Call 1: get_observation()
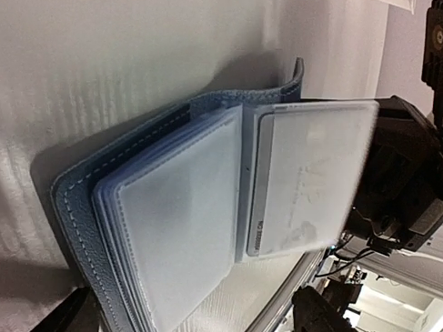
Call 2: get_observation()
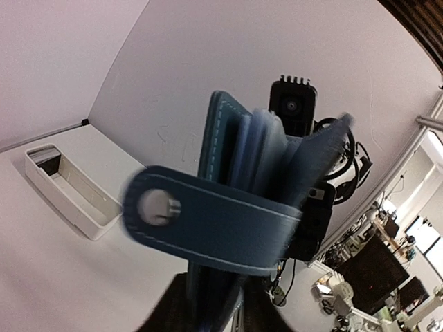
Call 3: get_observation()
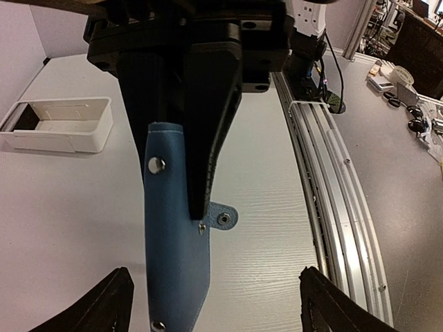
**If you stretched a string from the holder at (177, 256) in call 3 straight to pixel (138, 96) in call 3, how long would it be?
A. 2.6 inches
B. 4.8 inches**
A

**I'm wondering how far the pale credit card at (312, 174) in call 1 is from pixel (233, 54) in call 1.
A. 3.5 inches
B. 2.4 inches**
B

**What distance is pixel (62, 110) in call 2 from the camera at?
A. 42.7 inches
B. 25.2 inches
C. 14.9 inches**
B

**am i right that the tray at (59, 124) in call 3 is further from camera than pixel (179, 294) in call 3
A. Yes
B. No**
A

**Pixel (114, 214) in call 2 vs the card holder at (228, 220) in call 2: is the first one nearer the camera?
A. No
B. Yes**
A

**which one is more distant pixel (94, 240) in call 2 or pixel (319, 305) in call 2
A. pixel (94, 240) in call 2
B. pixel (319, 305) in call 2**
B

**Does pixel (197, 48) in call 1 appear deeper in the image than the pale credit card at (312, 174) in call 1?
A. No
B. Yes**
A

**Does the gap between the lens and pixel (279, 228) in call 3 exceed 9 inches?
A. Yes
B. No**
A

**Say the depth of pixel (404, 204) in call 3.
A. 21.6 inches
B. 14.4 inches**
B

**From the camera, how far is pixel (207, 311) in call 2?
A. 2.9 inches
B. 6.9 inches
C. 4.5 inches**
A

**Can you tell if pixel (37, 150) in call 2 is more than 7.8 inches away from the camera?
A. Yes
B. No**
A

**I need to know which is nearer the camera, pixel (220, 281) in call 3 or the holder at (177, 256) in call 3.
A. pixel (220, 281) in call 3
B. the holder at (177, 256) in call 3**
B

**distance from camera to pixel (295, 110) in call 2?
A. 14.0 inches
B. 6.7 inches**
B

